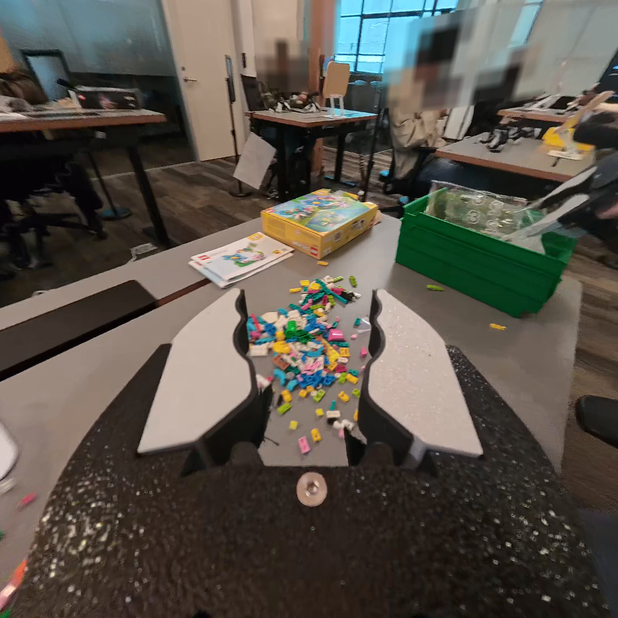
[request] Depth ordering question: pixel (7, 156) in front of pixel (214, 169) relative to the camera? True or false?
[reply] true
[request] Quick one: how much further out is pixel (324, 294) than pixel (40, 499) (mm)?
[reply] ~256 mm
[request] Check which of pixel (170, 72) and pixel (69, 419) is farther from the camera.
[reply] pixel (170, 72)
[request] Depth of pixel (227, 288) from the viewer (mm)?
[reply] ~511 mm
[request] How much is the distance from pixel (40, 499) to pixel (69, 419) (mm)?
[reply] ~82 mm
